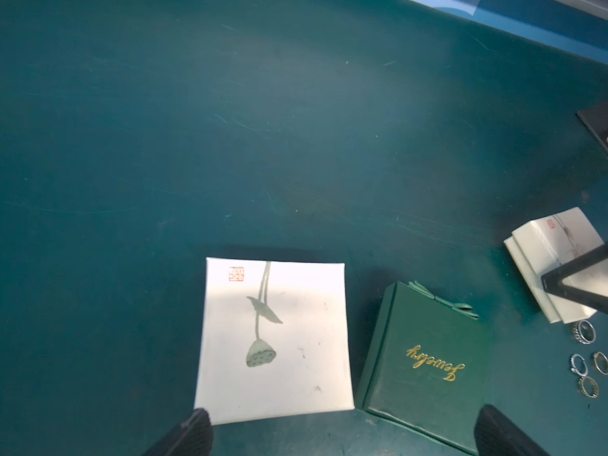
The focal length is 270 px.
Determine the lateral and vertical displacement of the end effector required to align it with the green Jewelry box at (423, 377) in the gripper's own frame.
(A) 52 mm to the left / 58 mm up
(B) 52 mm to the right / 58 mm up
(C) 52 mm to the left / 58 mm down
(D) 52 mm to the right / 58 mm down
D
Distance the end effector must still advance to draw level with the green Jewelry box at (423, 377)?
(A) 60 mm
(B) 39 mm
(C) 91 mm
A
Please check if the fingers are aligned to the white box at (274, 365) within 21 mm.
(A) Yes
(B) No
B
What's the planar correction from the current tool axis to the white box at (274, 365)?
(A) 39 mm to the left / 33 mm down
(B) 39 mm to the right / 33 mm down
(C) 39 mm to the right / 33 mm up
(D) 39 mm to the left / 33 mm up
A
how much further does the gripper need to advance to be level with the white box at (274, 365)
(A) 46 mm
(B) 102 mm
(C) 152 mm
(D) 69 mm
A
